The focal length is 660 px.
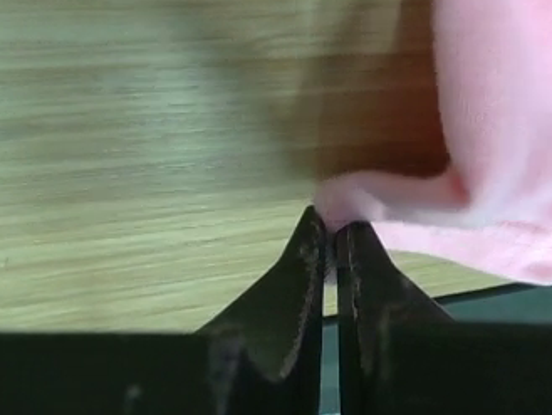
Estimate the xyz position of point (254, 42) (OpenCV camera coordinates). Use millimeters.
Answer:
(-4, -28, 110)

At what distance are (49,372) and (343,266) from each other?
7.7 centimetres

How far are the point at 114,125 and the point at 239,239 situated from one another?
2.18 inches

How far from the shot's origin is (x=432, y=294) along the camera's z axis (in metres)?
0.231

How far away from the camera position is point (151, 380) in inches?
1.35

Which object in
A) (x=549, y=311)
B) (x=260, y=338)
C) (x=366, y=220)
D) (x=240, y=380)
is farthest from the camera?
(x=549, y=311)

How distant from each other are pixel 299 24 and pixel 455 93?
36 millimetres

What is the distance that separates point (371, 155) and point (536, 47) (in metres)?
0.043

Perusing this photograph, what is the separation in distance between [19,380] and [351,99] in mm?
101

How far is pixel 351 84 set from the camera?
124mm

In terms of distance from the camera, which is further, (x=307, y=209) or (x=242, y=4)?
(x=307, y=209)

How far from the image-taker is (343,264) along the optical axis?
0.110 m

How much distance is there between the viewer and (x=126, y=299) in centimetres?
18.4

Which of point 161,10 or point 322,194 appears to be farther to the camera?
point 322,194

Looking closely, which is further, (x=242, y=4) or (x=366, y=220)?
(x=366, y=220)

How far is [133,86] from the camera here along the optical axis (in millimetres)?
114

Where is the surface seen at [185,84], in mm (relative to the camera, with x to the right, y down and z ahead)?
(-16, -21, 116)

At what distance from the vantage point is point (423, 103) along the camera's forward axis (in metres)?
0.134

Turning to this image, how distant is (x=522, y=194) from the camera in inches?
6.22

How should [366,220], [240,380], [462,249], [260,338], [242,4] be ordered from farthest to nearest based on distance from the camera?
[462,249]
[366,220]
[242,4]
[260,338]
[240,380]

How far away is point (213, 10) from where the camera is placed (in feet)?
0.336

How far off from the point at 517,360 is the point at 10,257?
14.0 centimetres

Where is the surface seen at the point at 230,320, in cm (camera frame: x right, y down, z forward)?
(-0.6, 1.4, 8.9)
